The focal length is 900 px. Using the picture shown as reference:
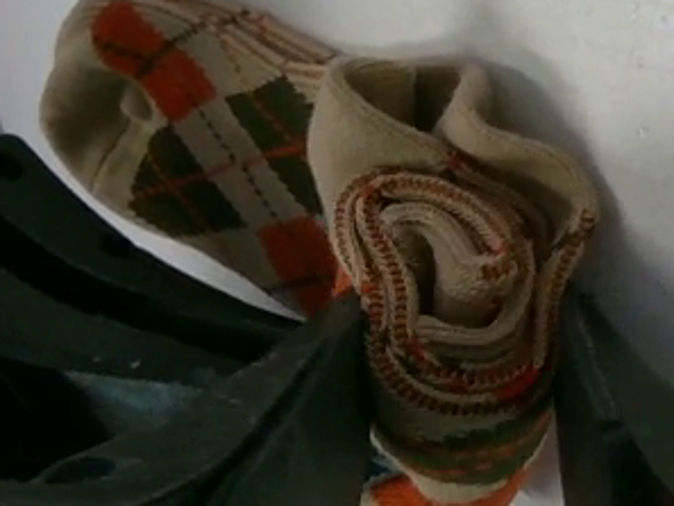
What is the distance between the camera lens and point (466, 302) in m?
0.132

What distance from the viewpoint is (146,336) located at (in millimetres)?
184

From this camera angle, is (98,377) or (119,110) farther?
(119,110)

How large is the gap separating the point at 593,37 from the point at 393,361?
2.23 inches

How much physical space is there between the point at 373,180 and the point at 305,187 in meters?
0.054

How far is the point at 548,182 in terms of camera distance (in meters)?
0.132

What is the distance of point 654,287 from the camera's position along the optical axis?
13.1 cm

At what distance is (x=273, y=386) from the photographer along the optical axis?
10.3 centimetres

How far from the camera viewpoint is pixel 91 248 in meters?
0.205

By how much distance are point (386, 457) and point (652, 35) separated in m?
0.084

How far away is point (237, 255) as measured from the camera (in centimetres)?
21.3

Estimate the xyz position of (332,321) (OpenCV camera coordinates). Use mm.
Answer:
(0, 9, 128)

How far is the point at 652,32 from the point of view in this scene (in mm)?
112

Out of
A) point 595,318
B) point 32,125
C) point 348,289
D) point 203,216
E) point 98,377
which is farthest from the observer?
point 32,125

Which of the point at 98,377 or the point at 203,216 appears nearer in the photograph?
the point at 98,377

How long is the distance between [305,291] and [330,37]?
2.21 inches

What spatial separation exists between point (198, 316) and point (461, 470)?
0.227 feet

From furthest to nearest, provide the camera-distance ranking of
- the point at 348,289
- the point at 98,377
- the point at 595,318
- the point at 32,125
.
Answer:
the point at 32,125 → the point at 98,377 → the point at 348,289 → the point at 595,318

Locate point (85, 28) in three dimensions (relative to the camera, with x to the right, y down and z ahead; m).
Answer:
(-0.055, -0.050, 0.208)

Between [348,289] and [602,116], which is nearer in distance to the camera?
[602,116]

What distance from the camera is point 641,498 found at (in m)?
0.070

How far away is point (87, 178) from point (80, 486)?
165 mm

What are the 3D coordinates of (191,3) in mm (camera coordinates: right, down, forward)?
(-33, -57, 210)
